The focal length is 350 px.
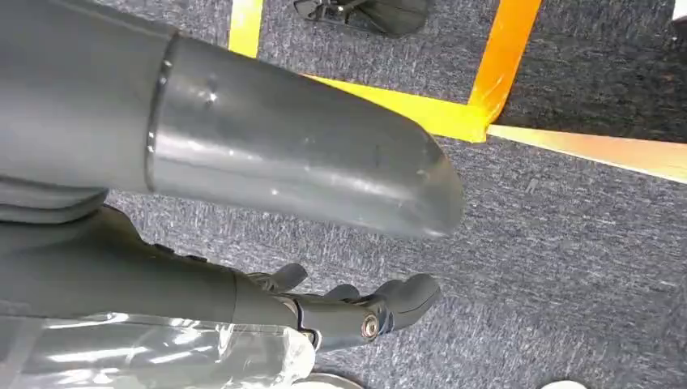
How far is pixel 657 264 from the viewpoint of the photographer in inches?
24.81

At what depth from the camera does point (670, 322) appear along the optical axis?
0.651m

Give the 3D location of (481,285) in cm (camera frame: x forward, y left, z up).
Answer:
(70.9, -27.9, -18.0)

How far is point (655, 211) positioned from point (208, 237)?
90.6 centimetres

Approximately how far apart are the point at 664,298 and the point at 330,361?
688 mm

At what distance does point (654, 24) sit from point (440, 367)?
0.743 meters

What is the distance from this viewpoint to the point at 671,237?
616 millimetres

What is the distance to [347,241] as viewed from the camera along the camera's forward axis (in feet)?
2.482

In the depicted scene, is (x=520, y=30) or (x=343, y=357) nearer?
(x=520, y=30)

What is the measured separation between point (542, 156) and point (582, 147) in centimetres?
43.0

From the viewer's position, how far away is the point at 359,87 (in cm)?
67.3

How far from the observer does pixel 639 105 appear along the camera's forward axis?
1.889ft

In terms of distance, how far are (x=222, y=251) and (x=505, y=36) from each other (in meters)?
0.743

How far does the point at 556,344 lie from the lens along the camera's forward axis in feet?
2.309

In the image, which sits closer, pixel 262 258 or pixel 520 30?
pixel 520 30

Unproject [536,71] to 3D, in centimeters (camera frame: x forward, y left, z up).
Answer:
(59.7, -33.1, 21.5)

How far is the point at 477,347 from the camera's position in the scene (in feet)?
2.441

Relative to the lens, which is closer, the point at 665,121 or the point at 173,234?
the point at 665,121

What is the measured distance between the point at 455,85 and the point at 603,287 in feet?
1.553

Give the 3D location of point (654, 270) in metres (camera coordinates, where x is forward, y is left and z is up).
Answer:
(0.633, -0.566, -0.134)

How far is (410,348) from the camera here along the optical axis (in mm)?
782
